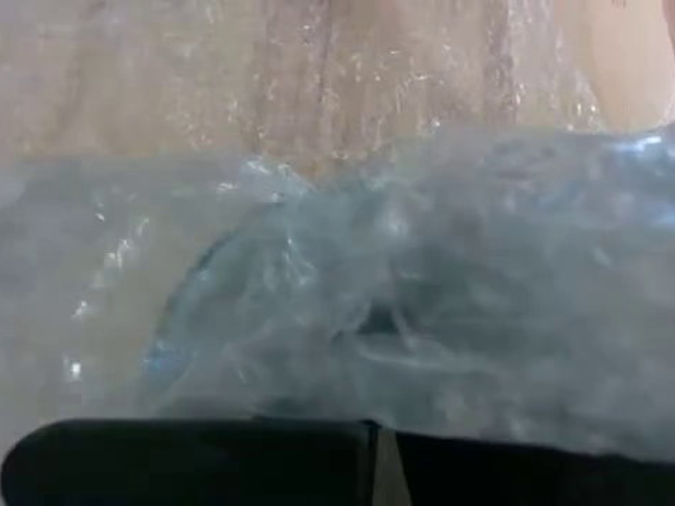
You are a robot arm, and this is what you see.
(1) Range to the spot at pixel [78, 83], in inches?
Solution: 7.9 inches
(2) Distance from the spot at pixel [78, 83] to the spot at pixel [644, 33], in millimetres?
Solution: 264 millimetres
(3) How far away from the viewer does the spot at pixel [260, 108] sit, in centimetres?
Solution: 19.8 centimetres
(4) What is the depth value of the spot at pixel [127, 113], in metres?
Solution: 0.196 metres
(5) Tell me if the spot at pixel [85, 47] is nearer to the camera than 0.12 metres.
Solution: nope
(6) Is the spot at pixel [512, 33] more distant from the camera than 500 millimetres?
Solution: nope
